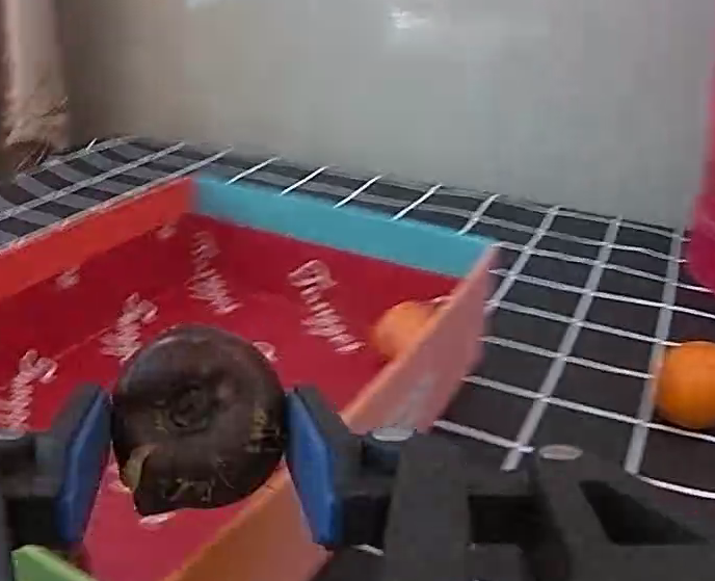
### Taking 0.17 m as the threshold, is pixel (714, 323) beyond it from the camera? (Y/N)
Y

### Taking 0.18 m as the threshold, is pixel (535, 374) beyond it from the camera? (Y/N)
Y

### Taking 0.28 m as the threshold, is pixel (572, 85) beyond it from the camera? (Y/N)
Y

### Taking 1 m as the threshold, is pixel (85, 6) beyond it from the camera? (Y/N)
N

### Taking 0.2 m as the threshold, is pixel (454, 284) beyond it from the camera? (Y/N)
Y

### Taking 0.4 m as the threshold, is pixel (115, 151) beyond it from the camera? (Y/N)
Y

